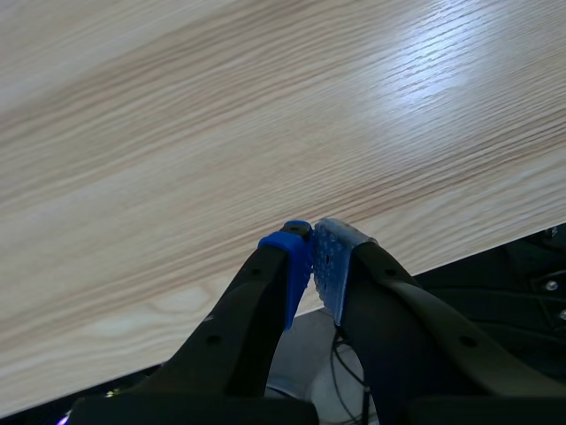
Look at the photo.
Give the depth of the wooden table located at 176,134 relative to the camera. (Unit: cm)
About 21.8 cm from the camera.
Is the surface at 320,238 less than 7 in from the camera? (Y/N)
Y.
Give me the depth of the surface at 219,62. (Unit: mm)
The camera is 219 mm from the surface at 219,62.
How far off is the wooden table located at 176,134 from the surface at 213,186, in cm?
Around 4.4 cm.
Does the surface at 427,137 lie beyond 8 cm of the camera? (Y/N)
Y.
